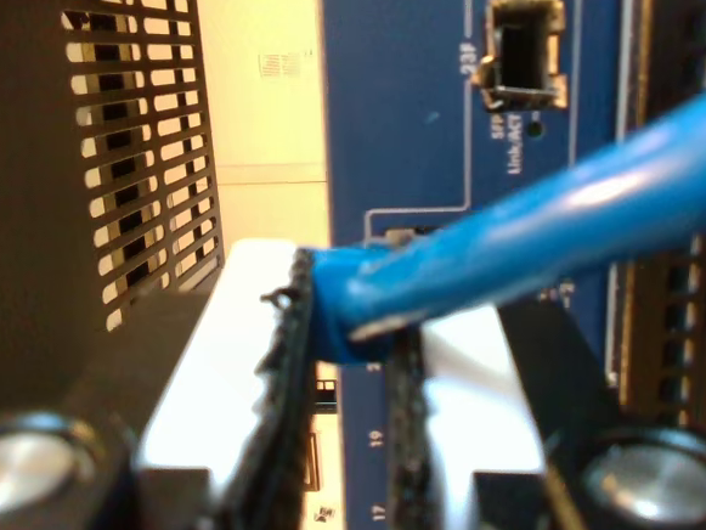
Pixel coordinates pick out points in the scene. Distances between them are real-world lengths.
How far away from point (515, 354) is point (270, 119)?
2.769 m

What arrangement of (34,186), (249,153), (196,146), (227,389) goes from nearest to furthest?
(227,389), (34,186), (196,146), (249,153)

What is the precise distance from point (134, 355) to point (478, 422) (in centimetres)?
3.7

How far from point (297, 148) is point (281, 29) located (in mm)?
426

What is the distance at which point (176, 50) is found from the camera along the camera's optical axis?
1.572 feet

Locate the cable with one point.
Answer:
(524, 237)

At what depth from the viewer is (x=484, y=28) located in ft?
0.359

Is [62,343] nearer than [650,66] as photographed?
No

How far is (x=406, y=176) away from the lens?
11.7 cm

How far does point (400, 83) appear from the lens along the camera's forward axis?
11.3 cm

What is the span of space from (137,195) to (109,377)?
1.134ft

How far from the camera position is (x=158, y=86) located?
444mm

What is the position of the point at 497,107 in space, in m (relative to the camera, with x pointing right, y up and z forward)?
(0.022, 0.024, 0.112)

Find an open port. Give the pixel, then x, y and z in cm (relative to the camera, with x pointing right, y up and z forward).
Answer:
(523,50), at (2.5, 3.2, 10.9)

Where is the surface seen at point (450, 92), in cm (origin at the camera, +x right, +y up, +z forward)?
(1.5, 2.6, 11.3)

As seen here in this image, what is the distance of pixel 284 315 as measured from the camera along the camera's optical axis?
0.288 feet

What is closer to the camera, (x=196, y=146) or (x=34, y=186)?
(x=34, y=186)

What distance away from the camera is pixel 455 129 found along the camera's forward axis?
0.375 ft

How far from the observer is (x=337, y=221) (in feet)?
0.398
